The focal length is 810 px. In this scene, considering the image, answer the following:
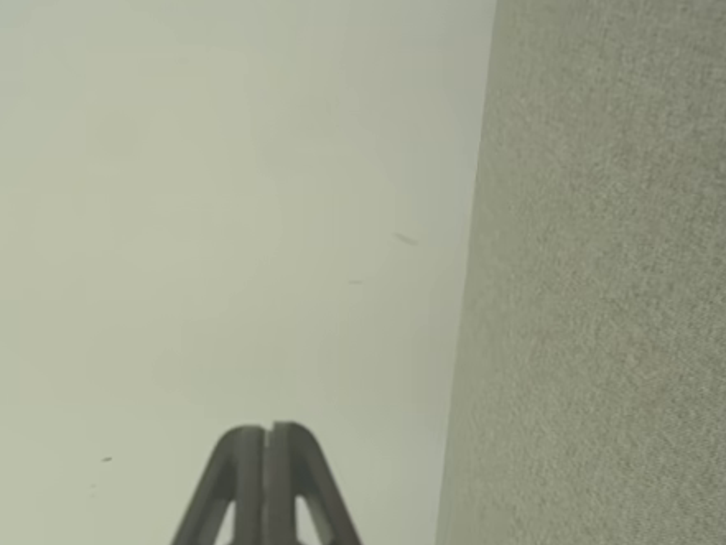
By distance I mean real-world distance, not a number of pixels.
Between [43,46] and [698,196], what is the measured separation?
0.448 metres

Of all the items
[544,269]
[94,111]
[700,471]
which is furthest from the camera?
[94,111]

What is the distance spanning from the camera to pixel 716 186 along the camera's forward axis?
0.718 feet

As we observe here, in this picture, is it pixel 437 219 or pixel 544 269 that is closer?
pixel 544 269

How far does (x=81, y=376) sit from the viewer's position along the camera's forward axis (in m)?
0.568

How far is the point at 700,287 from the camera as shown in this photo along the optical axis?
222mm

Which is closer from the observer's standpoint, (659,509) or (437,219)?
(659,509)

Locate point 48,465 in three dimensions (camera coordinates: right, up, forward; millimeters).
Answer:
(-236, -142, 576)

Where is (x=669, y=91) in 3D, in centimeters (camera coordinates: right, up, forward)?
(8.4, 4.9, 24.4)

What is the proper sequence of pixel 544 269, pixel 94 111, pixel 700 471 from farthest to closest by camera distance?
pixel 94 111
pixel 544 269
pixel 700 471

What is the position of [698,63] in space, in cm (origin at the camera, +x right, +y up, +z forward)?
(8.6, 5.3, 23.0)

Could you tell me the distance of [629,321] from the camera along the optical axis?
0.256m

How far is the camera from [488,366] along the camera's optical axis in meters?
0.395

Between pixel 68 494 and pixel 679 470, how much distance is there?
0.490 m

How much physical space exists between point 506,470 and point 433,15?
32.7 centimetres

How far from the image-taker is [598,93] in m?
0.289

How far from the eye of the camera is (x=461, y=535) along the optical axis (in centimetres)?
42.3

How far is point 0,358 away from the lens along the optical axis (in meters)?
0.556

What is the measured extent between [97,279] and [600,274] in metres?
0.385

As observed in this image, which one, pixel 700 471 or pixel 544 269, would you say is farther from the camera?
pixel 544 269

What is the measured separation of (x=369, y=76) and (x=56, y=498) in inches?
14.92

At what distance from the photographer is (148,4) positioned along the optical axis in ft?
1.792

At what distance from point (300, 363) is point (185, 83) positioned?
207mm
